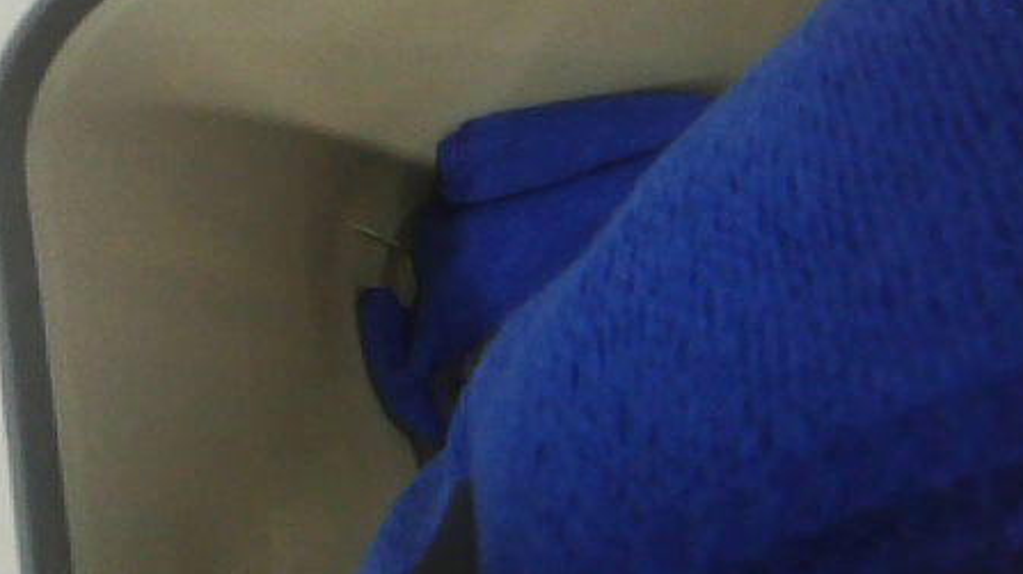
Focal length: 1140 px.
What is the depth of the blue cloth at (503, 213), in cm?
43.5
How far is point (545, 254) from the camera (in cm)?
41.9
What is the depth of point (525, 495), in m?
0.09
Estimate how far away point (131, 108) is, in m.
0.33
